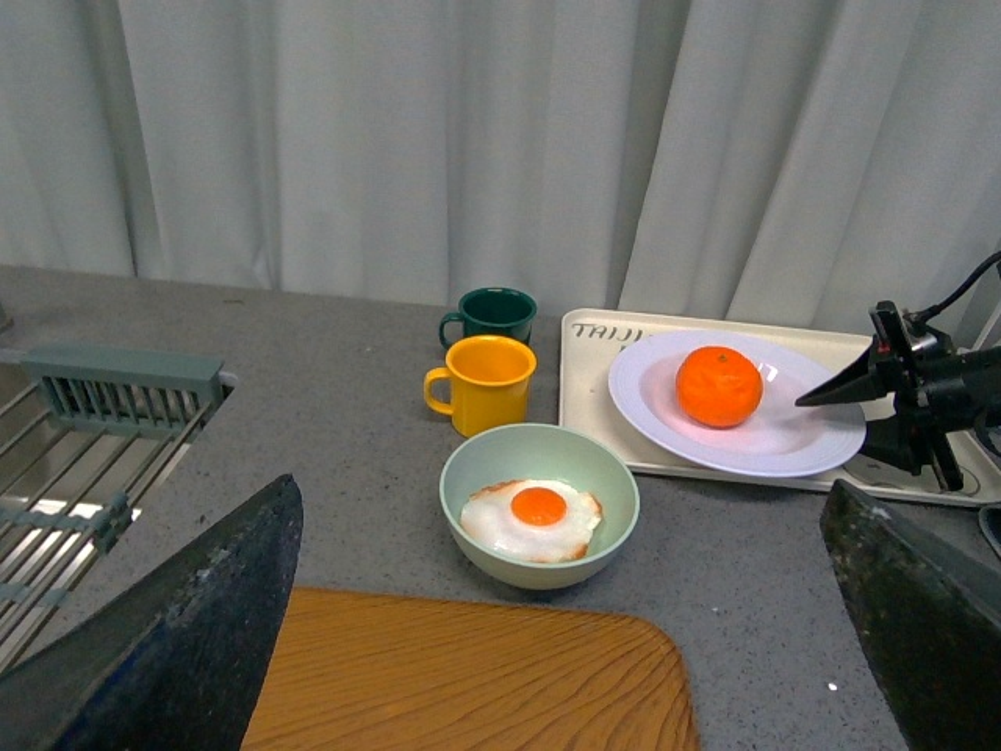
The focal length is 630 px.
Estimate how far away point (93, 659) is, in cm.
6.2
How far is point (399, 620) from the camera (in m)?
0.381
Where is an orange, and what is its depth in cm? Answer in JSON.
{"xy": [717, 384], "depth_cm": 54.3}
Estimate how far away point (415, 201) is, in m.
0.687
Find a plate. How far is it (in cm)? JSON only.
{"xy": [787, 438], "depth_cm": 56.9}
